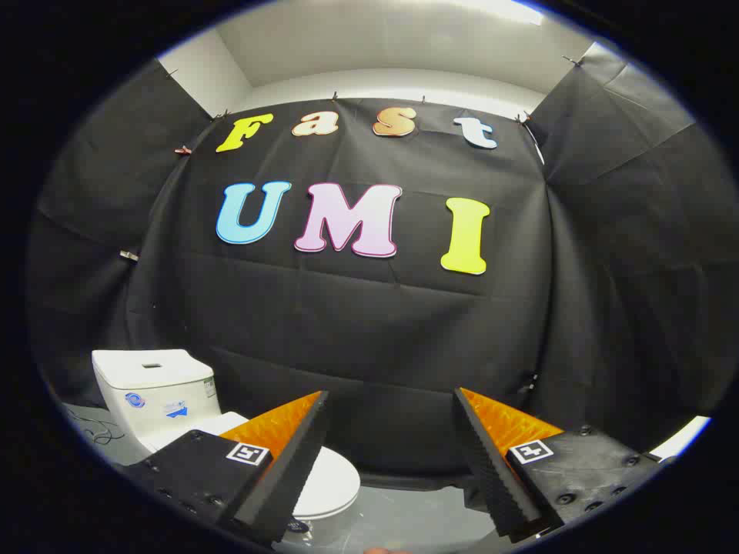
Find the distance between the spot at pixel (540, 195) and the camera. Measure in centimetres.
It's roughly 82.3 centimetres from the lens.

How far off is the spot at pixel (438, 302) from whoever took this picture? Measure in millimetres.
About 783 millimetres from the camera.

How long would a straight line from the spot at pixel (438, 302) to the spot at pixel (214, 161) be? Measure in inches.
Best guess: 55.7 inches.

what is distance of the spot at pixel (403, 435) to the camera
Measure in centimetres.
Depth: 69.7 centimetres.

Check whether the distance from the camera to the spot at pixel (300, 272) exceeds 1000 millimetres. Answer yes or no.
No.

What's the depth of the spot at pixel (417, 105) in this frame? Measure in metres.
Roughly 1.002 metres from the viewpoint.

